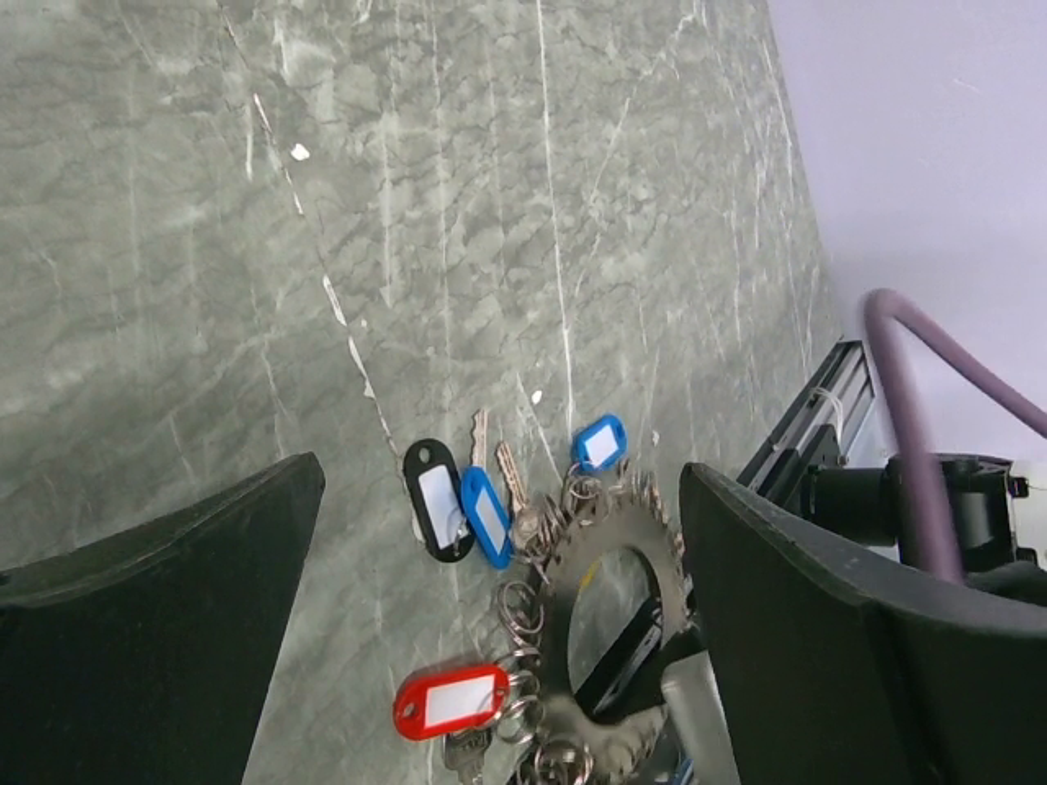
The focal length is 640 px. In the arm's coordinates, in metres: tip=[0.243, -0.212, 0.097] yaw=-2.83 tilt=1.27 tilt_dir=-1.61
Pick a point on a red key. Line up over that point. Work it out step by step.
Red key: pixel (452, 702)
Going straight down, the gripper lands at: (302, 490)
Error right in the image ≈ 0.066 m
Error up in the image ≈ -0.074 m
Image right, in the arm's axes = (cos(yaw), sin(yaw)) = (cos(-2.83), sin(-2.83)) = (-0.952, -0.307)
Image up, in the arm's axes = (-sin(yaw), cos(yaw)) = (0.307, -0.952)
Move = error right · image right + error up · image up = 0.066 · (-0.952, -0.307) + (-0.074) · (0.307, -0.952) = (-0.086, 0.050) m
Goal = tip + move = (0.243, -0.212) + (-0.086, 0.050) = (0.157, -0.162) m
Distance to move = √((-0.086)² + 0.050²) = 0.099 m
Already lined up (within 0.02 m)? 0.099 ≥ 0.02, so no
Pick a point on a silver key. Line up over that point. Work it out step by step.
Silver key: pixel (463, 748)
Going straight down, the gripper lands at: (302, 490)
Error right in the image ≈ 0.079 m
Error up in the image ≈ -0.093 m
Image right, in the arm's axes = (cos(yaw), sin(yaw)) = (cos(-2.83), sin(-2.83)) = (-0.952, -0.307)
Image up, in the arm's axes = (-sin(yaw), cos(yaw)) = (0.307, -0.952)
Move = error right · image right + error up · image up = 0.079 · (-0.952, -0.307) + (-0.093) · (0.307, -0.952) = (-0.104, 0.064) m
Goal = tip + move = (0.243, -0.212) + (-0.104, 0.064) = (0.139, -0.148) m
Distance to move = √((-0.104)² + 0.064²) = 0.122 m
Already lined up (within 0.02 m)? 0.122 ≥ 0.02, so no
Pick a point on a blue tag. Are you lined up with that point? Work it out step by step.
Blue tag: pixel (488, 519)
Going straight down, the gripper lands at: (302, 490)
Error right in the image ≈ 0.078 m
Error up in the image ≈ -0.006 m
Image right, in the arm's axes = (cos(yaw), sin(yaw)) = (cos(-2.83), sin(-2.83)) = (-0.952, -0.307)
Image up, in the arm's axes = (-sin(yaw), cos(yaw)) = (0.307, -0.952)
Move = error right · image right + error up · image up = 0.078 · (-0.952, -0.307) + (-0.006) · (0.307, -0.952) = (-0.076, -0.018) m
Goal = tip + move = (0.243, -0.212) + (-0.076, -0.018) = (0.167, -0.230) m
Distance to move = √((-0.076)² + (-0.018)²) = 0.078 m
Lined up (within 0.02 m)? 0.078 ≥ 0.02, so no
